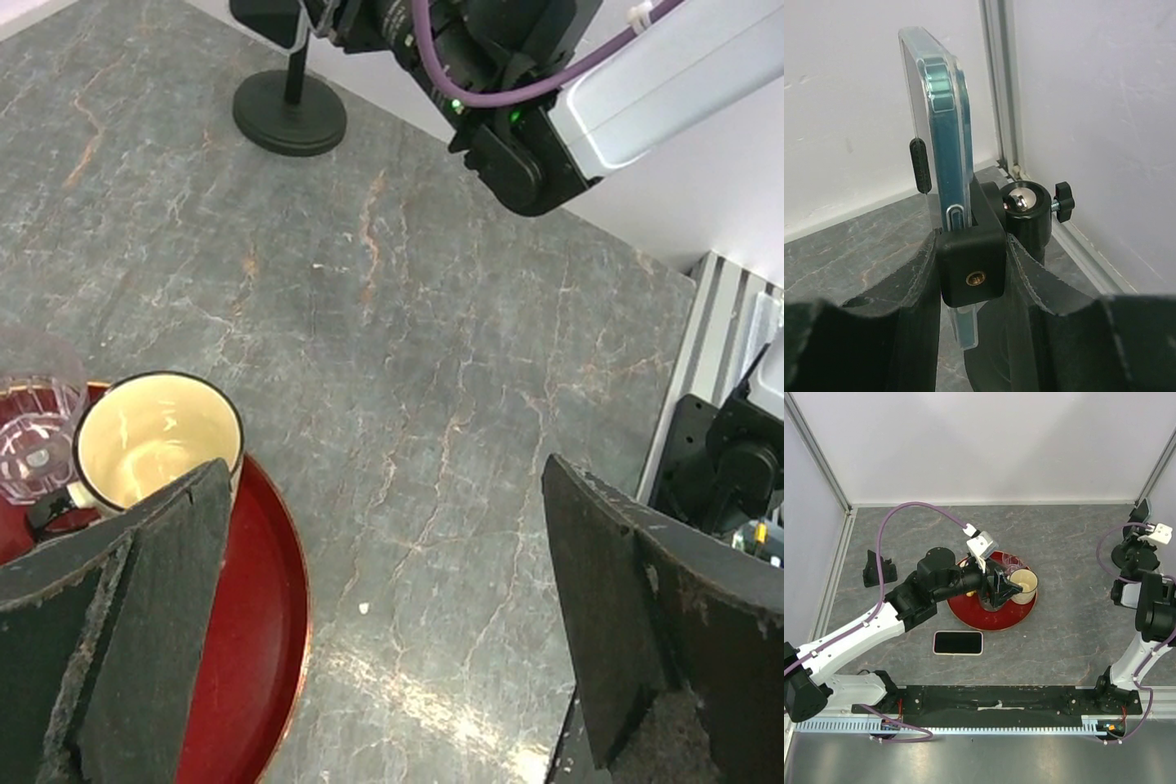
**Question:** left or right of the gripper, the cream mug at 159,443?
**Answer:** left

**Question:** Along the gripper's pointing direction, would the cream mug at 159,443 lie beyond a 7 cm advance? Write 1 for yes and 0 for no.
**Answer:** 1

